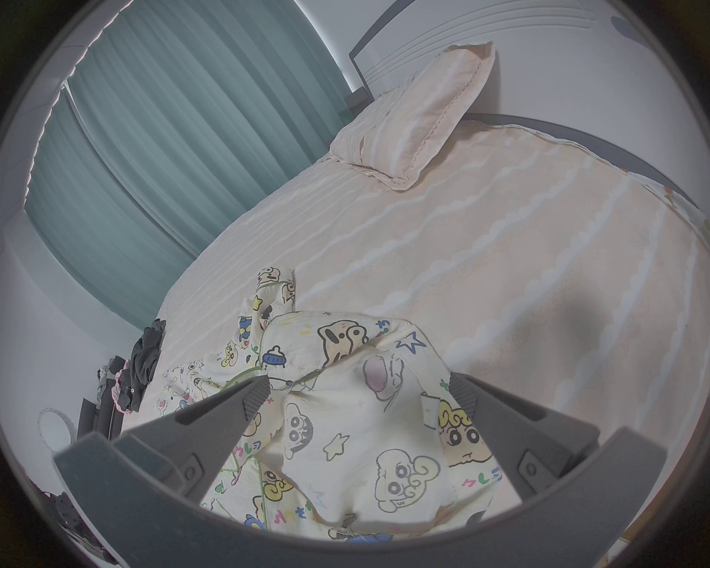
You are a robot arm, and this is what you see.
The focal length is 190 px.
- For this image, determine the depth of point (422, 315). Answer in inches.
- Approximately 6.5 inches.
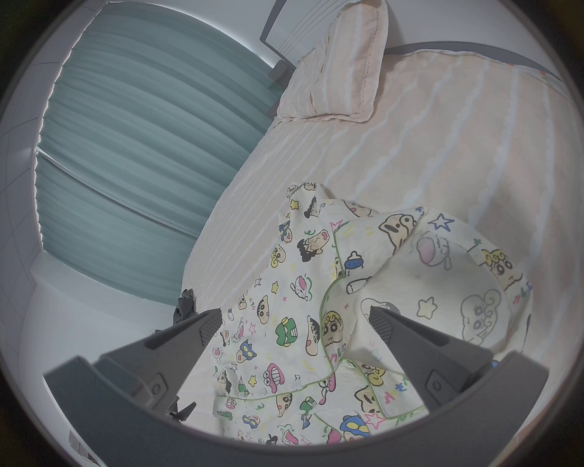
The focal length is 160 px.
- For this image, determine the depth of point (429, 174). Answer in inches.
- Approximately 6.0 inches.
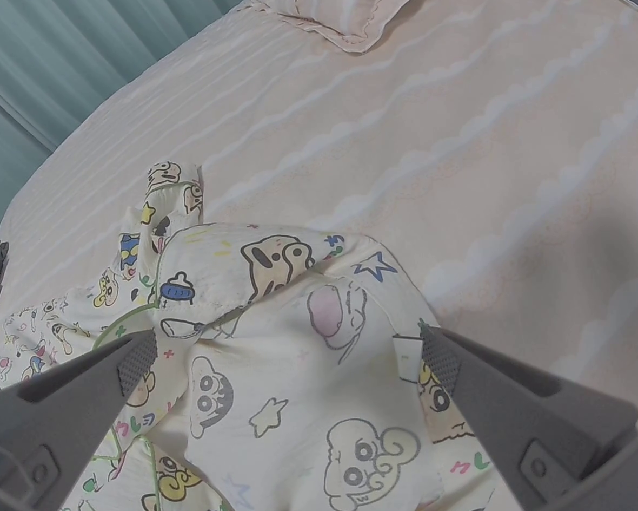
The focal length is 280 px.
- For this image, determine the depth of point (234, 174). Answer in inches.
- Approximately 10.2 inches.
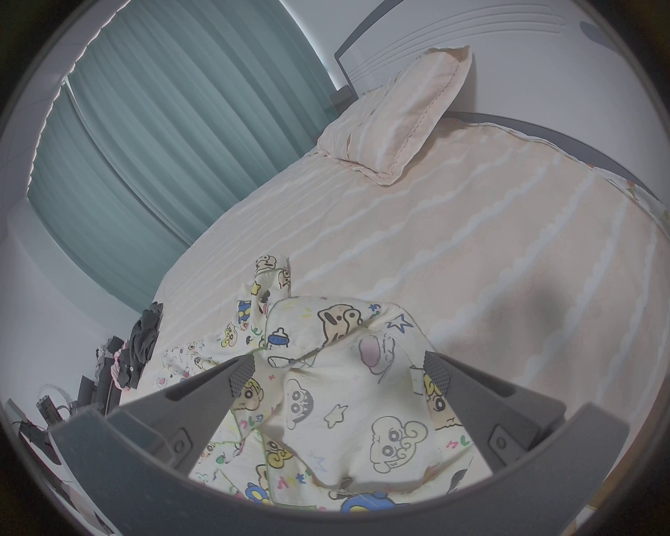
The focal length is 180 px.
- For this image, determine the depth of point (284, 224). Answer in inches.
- Approximately 17.0 inches.
